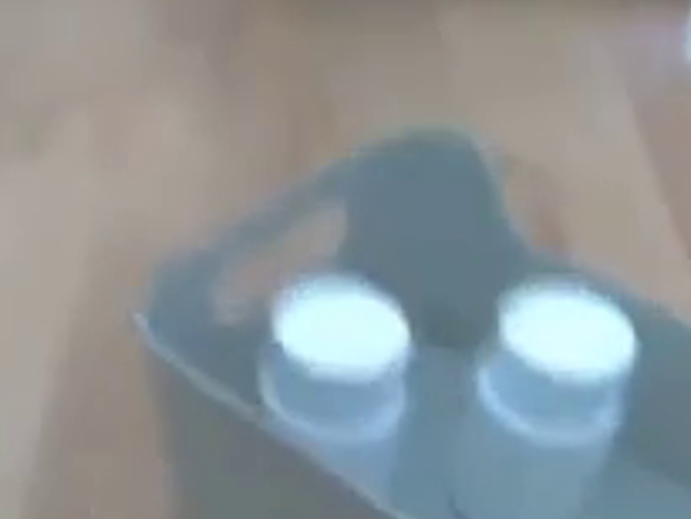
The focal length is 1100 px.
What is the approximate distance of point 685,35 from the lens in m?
0.596

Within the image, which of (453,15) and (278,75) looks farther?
(453,15)

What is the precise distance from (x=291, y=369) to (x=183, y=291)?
38 millimetres

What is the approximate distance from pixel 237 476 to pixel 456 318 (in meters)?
0.126

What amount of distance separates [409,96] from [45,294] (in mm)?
216

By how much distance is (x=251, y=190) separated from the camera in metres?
0.463

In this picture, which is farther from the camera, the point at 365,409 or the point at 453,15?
the point at 453,15

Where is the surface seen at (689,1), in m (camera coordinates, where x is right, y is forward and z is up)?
(0.191, 0.646, 0.142)

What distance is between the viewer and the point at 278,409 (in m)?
0.287

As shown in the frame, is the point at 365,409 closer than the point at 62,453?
Yes

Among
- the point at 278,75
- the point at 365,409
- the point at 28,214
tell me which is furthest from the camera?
the point at 278,75

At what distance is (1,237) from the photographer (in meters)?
0.422

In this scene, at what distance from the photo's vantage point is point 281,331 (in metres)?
0.287

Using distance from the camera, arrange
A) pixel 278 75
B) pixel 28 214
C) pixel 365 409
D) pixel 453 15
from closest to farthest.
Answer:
pixel 365 409, pixel 28 214, pixel 278 75, pixel 453 15

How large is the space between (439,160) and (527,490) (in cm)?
10.7

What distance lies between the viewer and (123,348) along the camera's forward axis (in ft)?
1.248

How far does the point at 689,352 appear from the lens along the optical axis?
1.080 feet

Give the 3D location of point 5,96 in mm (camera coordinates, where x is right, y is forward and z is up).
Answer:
(-157, 502, 74)

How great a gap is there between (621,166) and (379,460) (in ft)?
0.847

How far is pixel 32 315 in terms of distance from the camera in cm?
38.9

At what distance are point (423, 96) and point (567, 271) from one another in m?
0.212

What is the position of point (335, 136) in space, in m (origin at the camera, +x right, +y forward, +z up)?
(-0.006, 0.502, 0.054)

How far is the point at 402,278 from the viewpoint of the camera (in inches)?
14.30
